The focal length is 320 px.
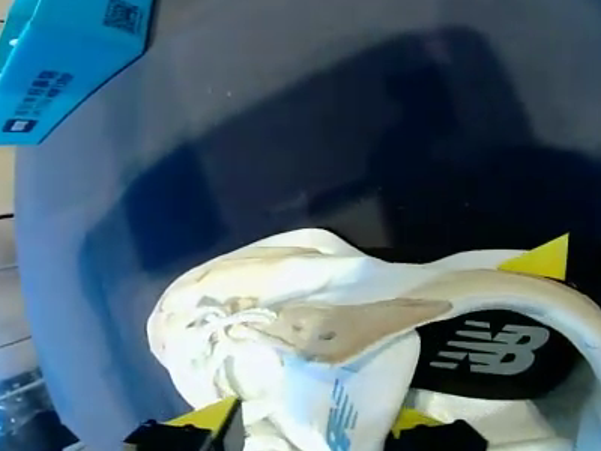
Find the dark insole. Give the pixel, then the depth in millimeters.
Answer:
(489, 357), 126 millimeters

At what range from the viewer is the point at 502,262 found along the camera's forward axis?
0.433 feet

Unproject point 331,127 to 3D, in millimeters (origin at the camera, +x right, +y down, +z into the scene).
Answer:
(19, -64, 197)

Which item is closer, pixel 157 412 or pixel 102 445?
pixel 157 412

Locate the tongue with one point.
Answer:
[334, 427]

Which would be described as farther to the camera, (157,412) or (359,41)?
(157,412)

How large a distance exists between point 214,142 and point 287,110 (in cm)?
6.6

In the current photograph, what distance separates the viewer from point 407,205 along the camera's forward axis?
179 millimetres

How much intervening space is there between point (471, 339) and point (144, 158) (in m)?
0.298

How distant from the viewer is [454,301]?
0.089 metres

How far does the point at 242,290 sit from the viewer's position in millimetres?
161

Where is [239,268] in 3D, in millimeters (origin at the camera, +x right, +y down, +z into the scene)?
(-33, 23, 171)

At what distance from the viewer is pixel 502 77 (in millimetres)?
148

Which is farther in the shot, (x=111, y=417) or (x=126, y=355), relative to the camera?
(x=111, y=417)

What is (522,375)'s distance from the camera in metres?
0.117

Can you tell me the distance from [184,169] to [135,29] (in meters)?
0.186

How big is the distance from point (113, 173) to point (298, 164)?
0.223 meters

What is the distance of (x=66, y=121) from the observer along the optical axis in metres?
0.366

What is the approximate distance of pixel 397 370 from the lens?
3.32 inches
